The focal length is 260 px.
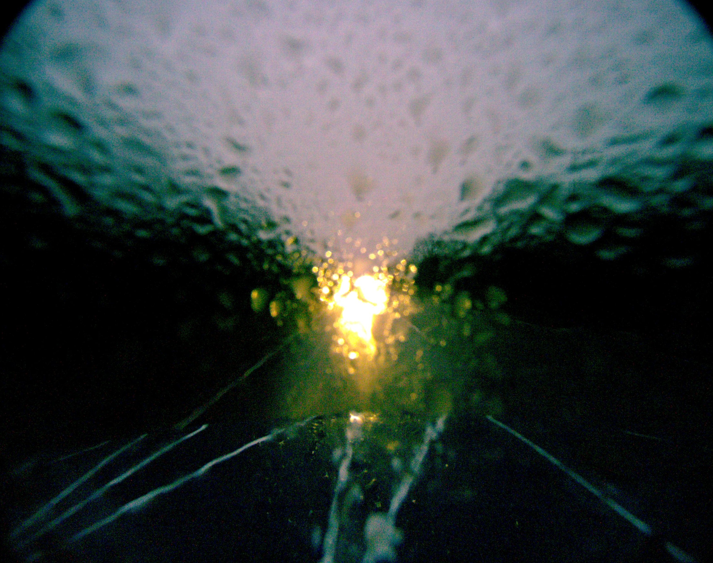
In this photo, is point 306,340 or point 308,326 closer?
point 306,340

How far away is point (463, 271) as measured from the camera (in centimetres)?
2576

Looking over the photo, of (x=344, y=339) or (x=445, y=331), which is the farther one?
(x=445, y=331)

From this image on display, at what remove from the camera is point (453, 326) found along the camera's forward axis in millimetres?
9191

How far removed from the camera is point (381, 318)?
11683 millimetres

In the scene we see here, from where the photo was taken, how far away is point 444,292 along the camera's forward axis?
28468mm

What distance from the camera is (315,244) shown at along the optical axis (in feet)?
134

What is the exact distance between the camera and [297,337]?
8.30 meters

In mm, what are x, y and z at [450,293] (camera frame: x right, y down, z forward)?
(9763, 1280, 26754)

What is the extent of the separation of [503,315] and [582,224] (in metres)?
6.75

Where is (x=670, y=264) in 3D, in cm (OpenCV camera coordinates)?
(1046, -56, 847)

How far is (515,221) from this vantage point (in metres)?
19.5

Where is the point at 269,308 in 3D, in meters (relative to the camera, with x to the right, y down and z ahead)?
(-6.89, 2.11, 20.07)

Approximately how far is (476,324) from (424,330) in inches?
86.9

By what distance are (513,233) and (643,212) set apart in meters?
9.62

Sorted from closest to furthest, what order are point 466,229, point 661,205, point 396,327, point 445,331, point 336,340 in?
point 336,340
point 445,331
point 396,327
point 661,205
point 466,229

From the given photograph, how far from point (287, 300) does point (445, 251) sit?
67.7 ft

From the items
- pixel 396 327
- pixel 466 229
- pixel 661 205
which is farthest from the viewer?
pixel 466 229

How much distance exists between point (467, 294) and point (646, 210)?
12477 mm

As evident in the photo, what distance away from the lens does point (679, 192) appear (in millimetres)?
9554

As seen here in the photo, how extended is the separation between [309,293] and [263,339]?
27454mm

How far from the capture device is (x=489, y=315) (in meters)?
11.7

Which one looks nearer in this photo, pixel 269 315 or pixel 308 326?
pixel 308 326
